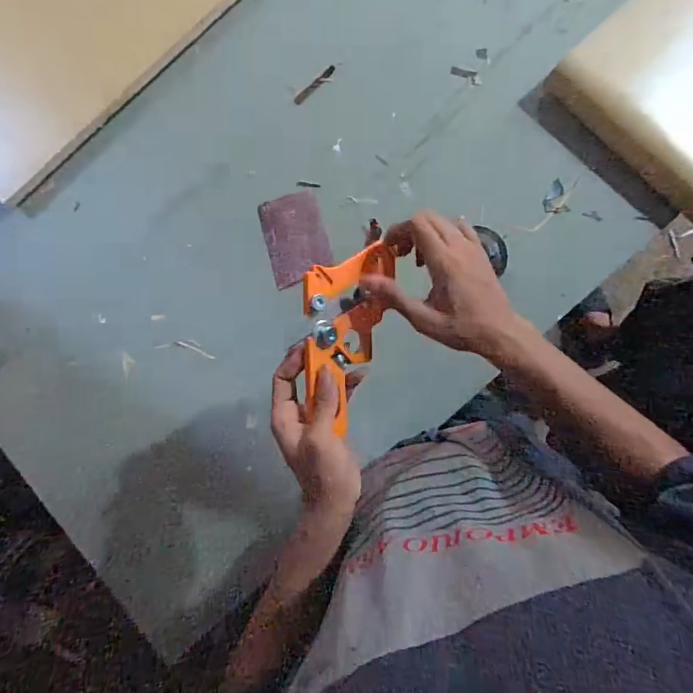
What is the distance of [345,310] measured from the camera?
42.5 cm

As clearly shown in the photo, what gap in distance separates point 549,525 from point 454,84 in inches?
23.84

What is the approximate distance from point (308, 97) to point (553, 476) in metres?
0.598

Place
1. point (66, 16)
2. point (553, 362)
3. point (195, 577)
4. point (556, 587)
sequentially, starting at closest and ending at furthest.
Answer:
point (556, 587) → point (553, 362) → point (195, 577) → point (66, 16)

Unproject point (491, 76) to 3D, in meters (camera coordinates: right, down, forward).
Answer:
(0.208, -0.389, 0.678)

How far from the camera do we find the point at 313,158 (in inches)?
27.09

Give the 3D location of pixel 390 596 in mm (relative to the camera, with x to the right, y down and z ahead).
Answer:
(28, 159, 311)

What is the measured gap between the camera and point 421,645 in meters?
0.271

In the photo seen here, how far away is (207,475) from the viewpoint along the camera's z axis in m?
0.672

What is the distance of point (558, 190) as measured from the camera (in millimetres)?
656

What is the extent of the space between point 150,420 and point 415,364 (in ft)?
1.312

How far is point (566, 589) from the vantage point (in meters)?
0.263

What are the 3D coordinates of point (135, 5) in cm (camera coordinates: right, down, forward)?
(-35.7, -57.8, 78.9)

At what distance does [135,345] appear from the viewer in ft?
2.230

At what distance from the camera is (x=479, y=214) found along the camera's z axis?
672 mm

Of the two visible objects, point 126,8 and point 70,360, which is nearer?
point 70,360

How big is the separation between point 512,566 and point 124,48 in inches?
37.22

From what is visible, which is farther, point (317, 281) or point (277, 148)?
point (277, 148)

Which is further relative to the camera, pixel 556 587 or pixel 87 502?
pixel 87 502

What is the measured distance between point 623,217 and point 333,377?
495 mm

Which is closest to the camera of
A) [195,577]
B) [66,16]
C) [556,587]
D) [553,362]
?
[556,587]

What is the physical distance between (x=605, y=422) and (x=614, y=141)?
440 millimetres

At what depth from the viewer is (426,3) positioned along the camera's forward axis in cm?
68.6
